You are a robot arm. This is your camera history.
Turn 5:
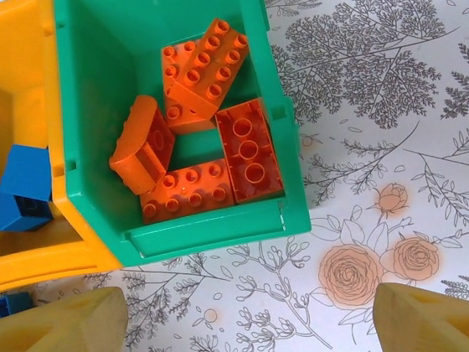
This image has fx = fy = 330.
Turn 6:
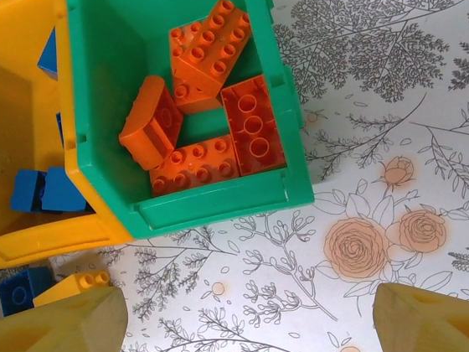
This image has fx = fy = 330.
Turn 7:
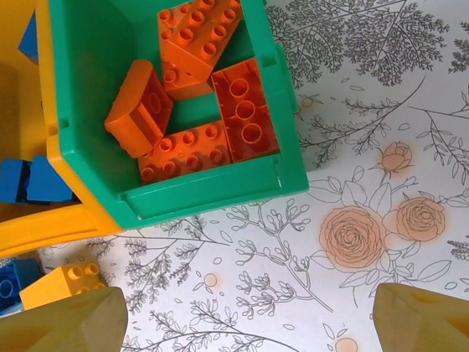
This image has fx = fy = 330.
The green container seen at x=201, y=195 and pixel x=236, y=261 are 57 mm apart.
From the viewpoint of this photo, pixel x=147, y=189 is 193 mm away.
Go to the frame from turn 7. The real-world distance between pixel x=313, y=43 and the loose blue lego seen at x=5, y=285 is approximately 288 mm.
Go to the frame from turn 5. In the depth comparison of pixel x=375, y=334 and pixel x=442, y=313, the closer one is pixel x=442, y=313.
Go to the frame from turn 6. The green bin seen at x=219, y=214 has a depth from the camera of 201 mm.
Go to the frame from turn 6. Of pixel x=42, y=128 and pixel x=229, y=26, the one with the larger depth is pixel x=42, y=128.
